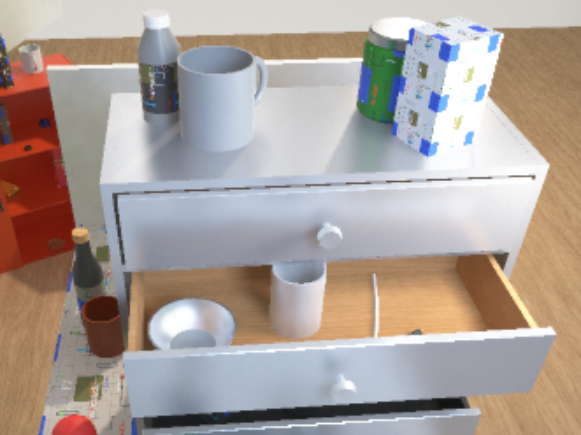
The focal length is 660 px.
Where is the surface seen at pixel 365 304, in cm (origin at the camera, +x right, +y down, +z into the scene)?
(10.4, 12.1, 91.2)

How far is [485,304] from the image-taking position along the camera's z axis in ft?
2.930

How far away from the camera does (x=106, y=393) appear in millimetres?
1190

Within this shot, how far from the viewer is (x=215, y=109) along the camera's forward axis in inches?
29.90

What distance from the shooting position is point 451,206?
79.2cm

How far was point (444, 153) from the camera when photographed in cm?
80.8

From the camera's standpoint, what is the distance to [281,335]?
33.43 inches

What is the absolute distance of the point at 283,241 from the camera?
0.783 metres

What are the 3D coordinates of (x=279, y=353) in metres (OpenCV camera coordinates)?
(-0.011, 0.147, 0.698)

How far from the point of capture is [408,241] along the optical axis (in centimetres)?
81.2

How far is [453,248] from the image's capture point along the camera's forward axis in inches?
32.63

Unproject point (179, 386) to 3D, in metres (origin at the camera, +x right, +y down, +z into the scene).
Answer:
(-0.122, 0.187, 0.705)
